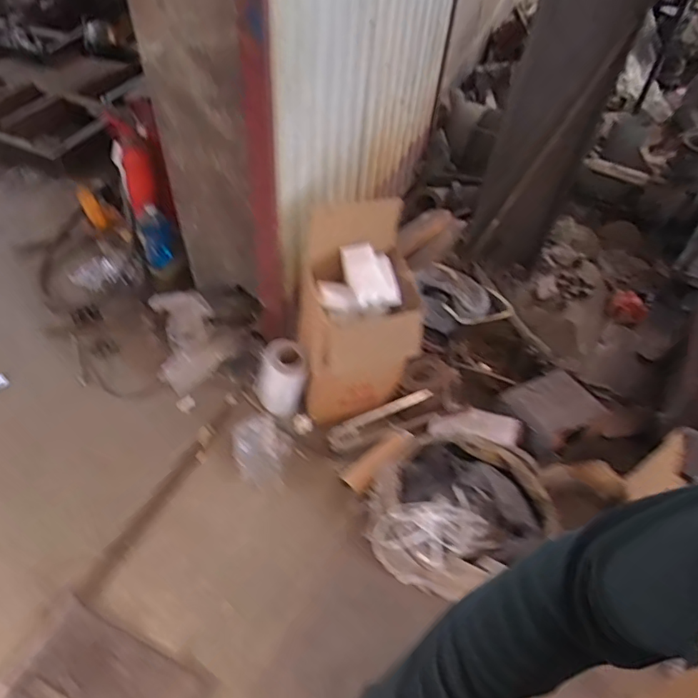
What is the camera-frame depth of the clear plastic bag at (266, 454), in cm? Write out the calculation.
Edges: (260, 414), (260, 485)
Real span across the line of sight ~ 22.4 cm
Span in the image = 485 - 414 = 71 px
Focal length ~ 530 px
Distance from the camera = focal length * real span / span in the image = 530 * 22.4 / 71 = 167.2 cm
